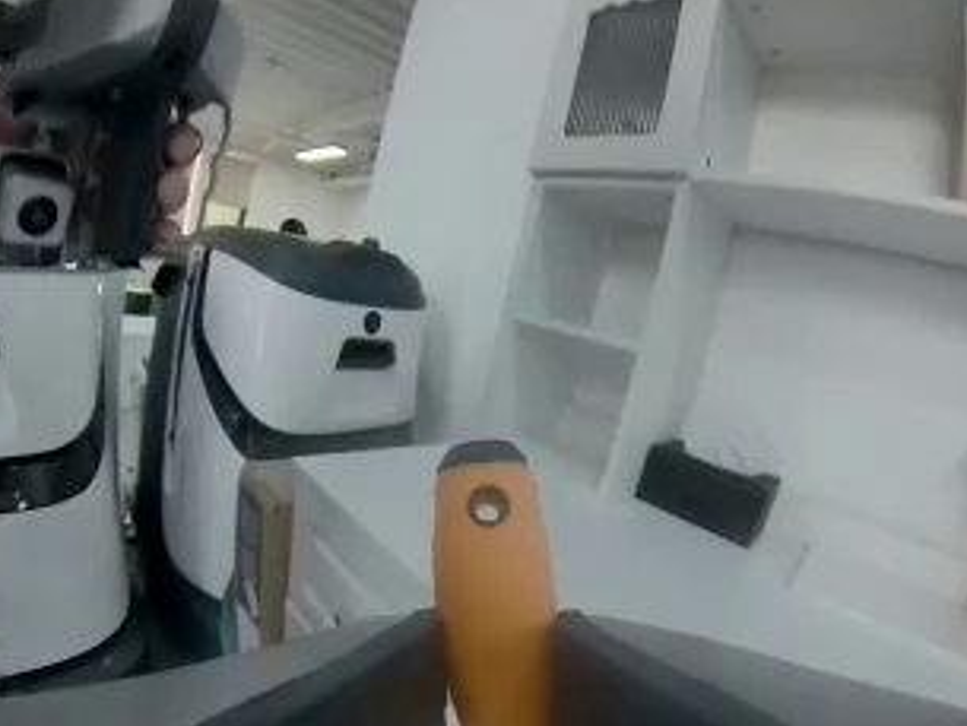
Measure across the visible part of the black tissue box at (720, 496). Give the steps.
Actual size ~ 19.8 cm
Edges: (645, 469), (764, 513)
Size in the image = sqrt((764 - 645)**2 + (513 - 469)**2) = 127 px
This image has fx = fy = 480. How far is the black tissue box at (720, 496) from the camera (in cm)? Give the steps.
Depth = focal length * actual size / size in the image = 480 * 19.8 / 127 = 74.8 cm
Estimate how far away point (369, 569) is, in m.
0.512
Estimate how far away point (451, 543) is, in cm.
10.5
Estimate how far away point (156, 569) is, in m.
1.031
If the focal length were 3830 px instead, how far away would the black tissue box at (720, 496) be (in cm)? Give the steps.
Depth = focal length * actual size / size in the image = 3830 * 19.8 / 127 = 597.1 cm
